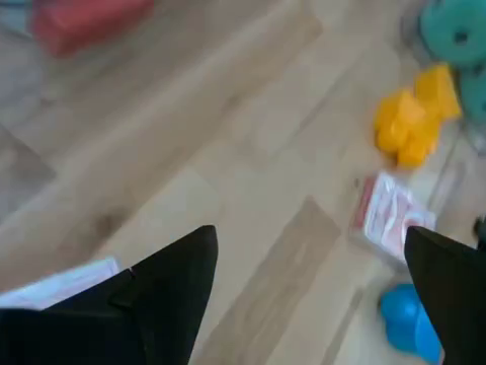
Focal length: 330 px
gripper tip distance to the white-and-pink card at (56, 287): 0.13 meters.
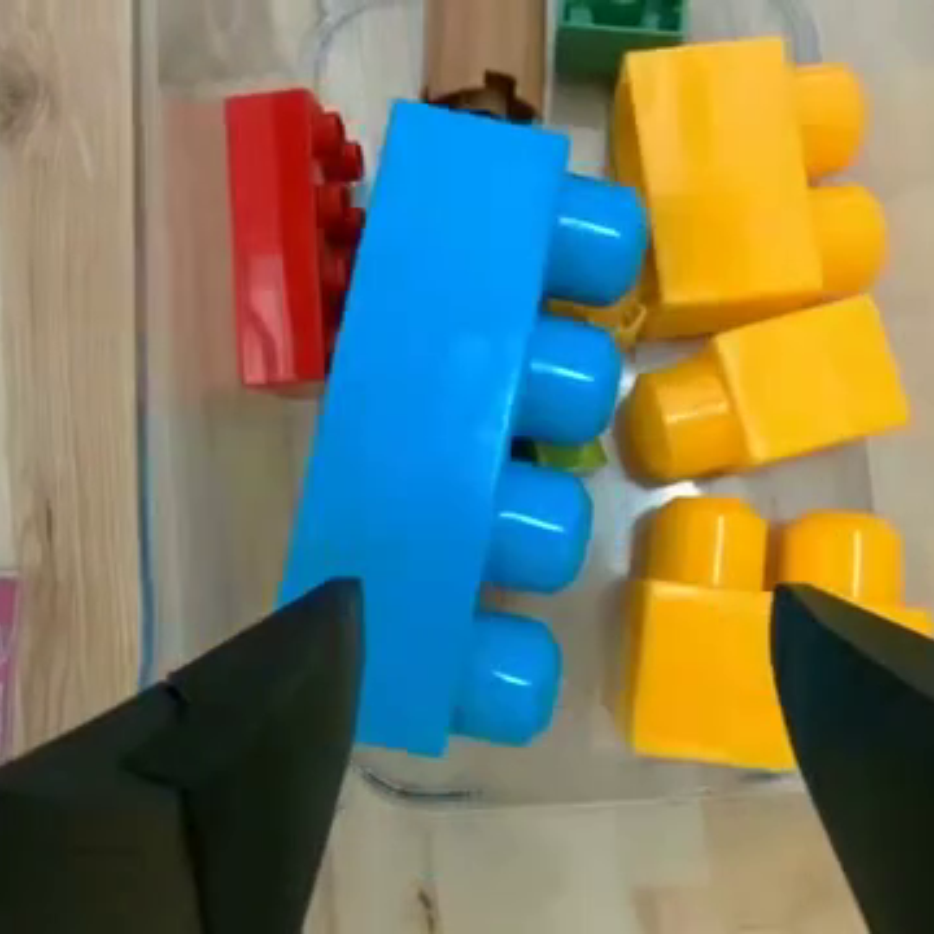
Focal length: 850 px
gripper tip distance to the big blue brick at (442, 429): 0.07 meters.
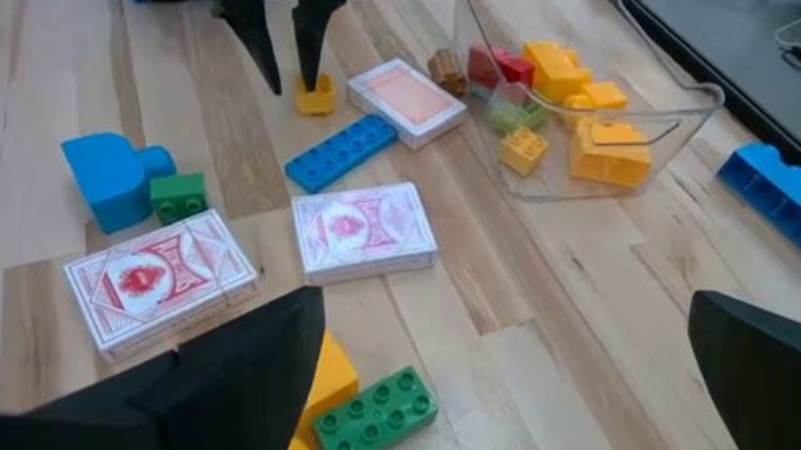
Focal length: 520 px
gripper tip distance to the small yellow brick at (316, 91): 0.39 meters.
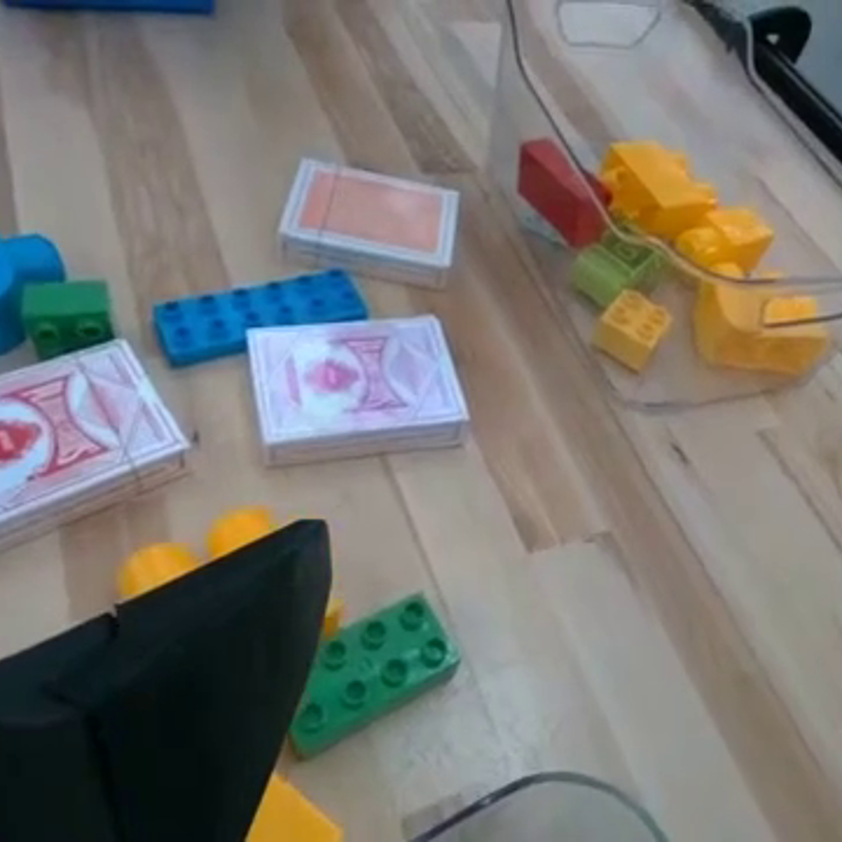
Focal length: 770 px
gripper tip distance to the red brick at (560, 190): 0.34 meters.
